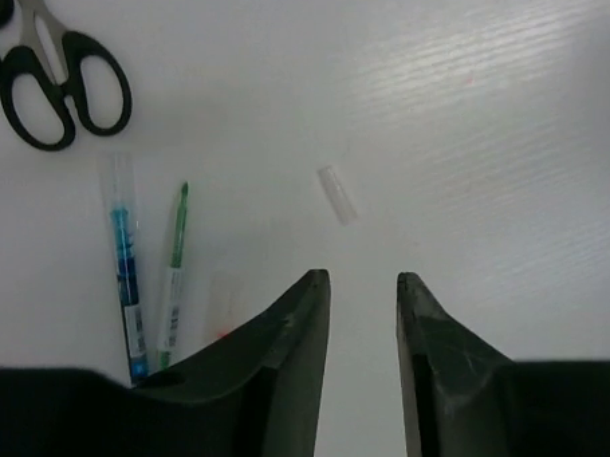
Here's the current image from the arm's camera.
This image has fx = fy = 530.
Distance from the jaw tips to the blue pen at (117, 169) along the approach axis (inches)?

4.3 inches

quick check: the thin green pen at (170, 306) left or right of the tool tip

Left

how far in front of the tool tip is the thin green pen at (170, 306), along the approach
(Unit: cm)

6.2 centimetres

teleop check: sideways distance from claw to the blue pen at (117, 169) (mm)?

130 millimetres to the left

